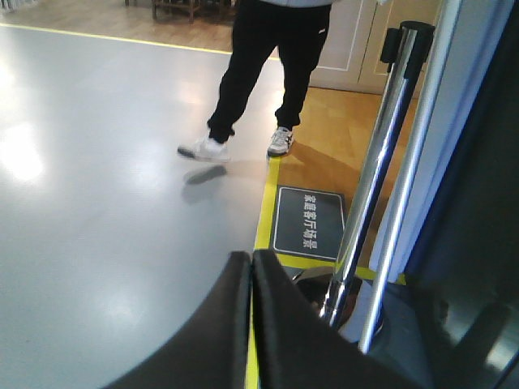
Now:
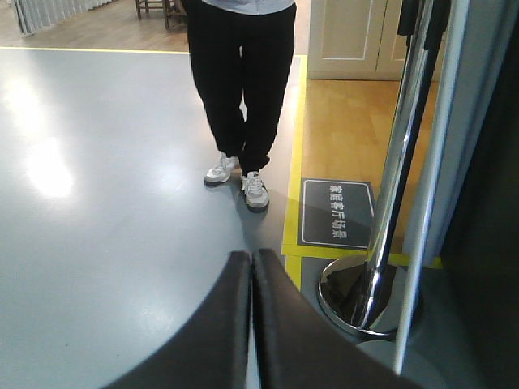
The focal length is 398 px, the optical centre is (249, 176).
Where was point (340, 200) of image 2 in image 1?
[314, 210]
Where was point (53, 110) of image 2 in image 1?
[29, 93]
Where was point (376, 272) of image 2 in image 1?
[342, 285]
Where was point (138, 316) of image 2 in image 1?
[103, 315]
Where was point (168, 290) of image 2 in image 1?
[135, 290]
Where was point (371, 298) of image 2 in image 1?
[335, 310]
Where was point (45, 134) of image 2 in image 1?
[19, 118]
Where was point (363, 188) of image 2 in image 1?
[336, 199]
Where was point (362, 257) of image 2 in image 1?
[330, 268]
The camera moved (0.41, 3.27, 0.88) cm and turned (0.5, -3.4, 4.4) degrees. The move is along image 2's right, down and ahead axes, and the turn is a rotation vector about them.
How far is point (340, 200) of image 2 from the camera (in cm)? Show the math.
Same point in image 1: (314, 210)
Lens distortion: small
Without the rotation = (314, 210) rotated by (-0.5, 3.4, -4.4) degrees = (341, 208)
Shift in y = 208 - 200 = 8 px, too small to triangulate
Depth: about 161.7 cm
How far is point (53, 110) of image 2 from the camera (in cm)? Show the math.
Same point in image 1: (29, 93)
Lens distortion: small
Without the rotation = (29, 93) rotated by (-0.5, 3.4, -4.4) degrees = (54, 115)
Shift in y = 115 - 110 = 5 px, too small to triangulate
Depth: about 246.1 cm
